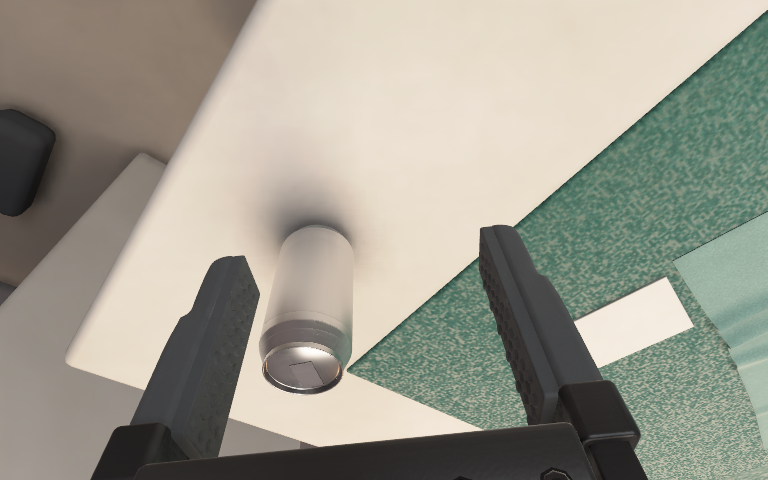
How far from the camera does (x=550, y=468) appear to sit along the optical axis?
60 mm

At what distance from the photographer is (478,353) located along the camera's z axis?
44.0 cm

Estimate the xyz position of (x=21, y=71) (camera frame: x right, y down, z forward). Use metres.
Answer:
(-0.814, -0.378, 0.959)

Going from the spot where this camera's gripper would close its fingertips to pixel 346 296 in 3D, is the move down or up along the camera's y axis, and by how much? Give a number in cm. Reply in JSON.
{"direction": "down", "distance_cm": 3.1}

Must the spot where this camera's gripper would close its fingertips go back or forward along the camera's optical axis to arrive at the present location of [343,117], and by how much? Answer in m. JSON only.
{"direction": "forward", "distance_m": 0.153}

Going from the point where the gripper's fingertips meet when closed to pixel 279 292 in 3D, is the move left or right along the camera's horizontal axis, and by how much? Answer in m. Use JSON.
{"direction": "left", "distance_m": 0.062}

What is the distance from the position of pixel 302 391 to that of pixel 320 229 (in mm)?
115

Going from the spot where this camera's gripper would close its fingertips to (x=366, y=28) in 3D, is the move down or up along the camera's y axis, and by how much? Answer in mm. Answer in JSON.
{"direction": "up", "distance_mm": 131}

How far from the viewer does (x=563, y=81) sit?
275 mm

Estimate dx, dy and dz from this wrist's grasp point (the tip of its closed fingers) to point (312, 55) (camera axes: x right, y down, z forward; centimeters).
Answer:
(-3.8, -11.9, 12.9)

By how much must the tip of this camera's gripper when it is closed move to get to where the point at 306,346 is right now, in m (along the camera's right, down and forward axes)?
(-0.038, 0.053, 0.111)

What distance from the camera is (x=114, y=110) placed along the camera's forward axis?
1021 millimetres

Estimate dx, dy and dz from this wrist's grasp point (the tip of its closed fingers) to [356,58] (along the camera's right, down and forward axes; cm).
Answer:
(-1.1, -11.8, 13.1)

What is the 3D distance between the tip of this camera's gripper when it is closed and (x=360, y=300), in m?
0.264

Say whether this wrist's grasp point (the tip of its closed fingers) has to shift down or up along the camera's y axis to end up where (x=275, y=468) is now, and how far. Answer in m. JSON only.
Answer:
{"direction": "down", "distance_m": 0.028}

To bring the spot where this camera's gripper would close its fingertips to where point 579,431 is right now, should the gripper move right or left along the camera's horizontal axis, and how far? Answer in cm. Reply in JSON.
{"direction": "right", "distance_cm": 3.9}

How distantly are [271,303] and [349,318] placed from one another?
0.167 feet

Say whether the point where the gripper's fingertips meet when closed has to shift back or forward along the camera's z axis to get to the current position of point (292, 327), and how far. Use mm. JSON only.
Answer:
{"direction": "forward", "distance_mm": 117}

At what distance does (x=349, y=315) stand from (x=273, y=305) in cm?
4.9

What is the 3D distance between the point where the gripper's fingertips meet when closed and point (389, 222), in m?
0.209
